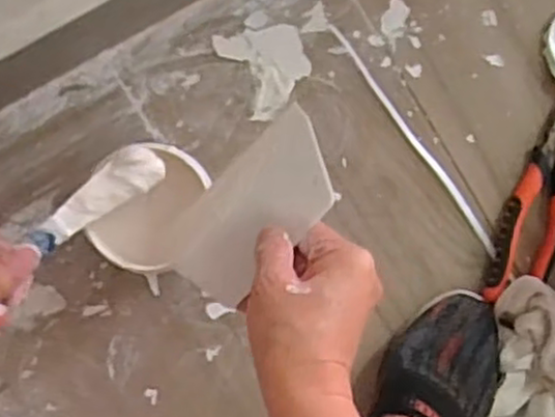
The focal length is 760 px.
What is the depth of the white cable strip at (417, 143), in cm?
63.3
